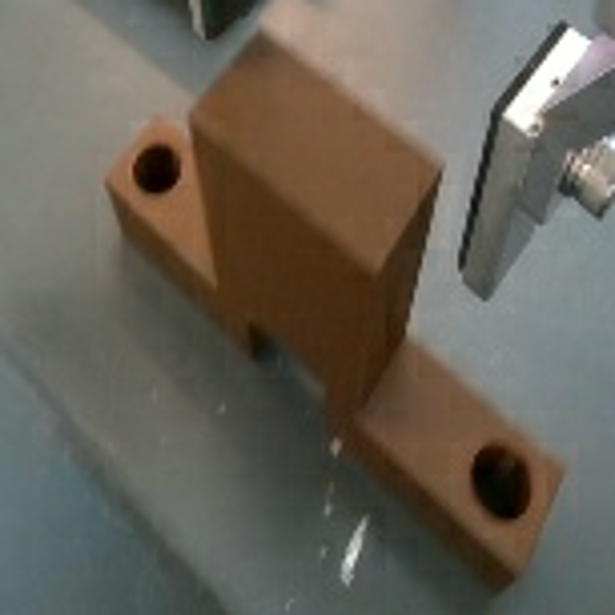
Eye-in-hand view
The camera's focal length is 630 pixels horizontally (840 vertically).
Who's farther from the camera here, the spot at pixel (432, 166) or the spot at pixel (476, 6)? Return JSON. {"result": "spot at pixel (476, 6)"}
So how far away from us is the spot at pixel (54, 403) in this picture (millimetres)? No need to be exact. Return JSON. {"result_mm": 240}
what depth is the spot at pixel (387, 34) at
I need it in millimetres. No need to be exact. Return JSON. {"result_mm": 306}
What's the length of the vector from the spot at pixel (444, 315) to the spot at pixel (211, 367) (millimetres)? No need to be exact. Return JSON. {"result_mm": 93}
